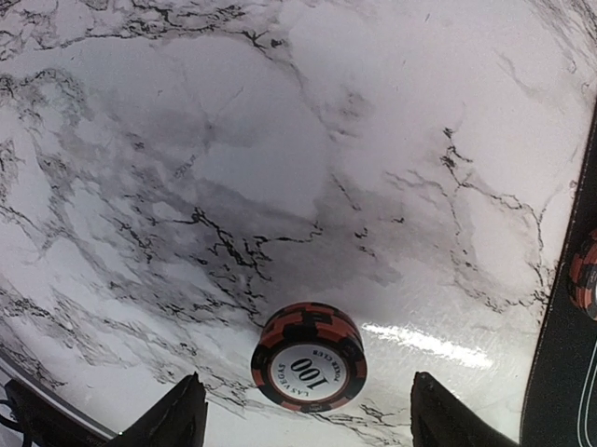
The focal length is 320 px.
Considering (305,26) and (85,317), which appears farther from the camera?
(85,317)

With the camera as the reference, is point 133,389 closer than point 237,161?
No

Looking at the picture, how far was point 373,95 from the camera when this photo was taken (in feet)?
0.313

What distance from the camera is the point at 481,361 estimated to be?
118 millimetres

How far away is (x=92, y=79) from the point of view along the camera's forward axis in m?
0.098

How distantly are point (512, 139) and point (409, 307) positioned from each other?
0.075m

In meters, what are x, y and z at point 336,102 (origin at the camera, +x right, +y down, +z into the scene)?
(0.010, -0.042, 0.097)

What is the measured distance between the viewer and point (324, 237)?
0.355ft

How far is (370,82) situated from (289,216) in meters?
0.053

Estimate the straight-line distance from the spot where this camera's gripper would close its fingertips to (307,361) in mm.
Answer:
11

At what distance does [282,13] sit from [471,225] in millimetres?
101

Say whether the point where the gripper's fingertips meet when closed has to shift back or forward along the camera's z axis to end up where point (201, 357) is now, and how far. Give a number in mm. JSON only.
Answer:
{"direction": "forward", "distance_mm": 32}

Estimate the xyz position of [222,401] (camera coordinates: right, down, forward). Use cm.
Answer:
(-3.9, 8.1, 13.0)

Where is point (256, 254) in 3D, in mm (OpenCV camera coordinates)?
(-17, 9, 111)

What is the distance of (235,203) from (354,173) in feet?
0.137

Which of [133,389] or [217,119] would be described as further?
[133,389]

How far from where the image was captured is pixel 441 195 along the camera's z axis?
10.2cm

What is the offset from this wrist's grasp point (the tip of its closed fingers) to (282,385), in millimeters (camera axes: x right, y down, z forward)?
(-9, 1, 8)

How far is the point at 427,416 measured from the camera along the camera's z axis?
0.076 m

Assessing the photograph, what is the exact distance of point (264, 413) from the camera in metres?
0.131

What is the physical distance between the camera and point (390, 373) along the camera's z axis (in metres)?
0.121

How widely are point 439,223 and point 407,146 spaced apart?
30 millimetres

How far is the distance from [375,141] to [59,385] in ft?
0.743

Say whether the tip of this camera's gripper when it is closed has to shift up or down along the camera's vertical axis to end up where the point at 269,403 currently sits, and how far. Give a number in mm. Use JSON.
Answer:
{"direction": "down", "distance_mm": 27}

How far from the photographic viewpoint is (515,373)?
0.119 meters
